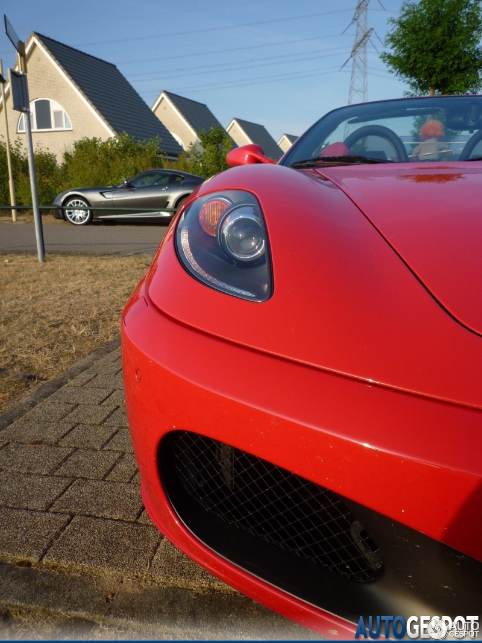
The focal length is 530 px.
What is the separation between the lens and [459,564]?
866mm

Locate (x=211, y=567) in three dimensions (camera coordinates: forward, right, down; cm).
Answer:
(111, -6, 52)

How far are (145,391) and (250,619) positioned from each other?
649 millimetres

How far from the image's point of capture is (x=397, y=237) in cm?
124

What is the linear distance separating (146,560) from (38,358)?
1.92 meters

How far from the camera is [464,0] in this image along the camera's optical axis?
18562 mm

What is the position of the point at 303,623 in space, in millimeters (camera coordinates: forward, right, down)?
(1015, 121, 581)

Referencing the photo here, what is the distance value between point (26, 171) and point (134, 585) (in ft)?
58.7

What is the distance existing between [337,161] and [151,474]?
5.33 feet

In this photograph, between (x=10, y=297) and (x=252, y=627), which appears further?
(x=10, y=297)

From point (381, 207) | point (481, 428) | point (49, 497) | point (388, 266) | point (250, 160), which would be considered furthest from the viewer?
point (250, 160)

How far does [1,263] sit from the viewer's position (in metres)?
6.36

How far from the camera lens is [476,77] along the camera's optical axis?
61.8 feet

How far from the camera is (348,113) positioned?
8.89 ft

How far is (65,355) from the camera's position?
321 cm

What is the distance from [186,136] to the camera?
3572 cm

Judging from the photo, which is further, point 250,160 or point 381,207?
point 250,160

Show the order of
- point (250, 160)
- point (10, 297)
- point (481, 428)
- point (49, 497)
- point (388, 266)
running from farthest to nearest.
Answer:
1. point (10, 297)
2. point (250, 160)
3. point (49, 497)
4. point (388, 266)
5. point (481, 428)

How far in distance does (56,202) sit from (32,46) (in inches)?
533

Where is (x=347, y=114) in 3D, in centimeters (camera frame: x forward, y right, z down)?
(270, 54, -106)

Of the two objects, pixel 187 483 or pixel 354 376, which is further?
pixel 187 483

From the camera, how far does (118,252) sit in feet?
25.4

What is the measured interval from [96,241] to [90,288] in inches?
170
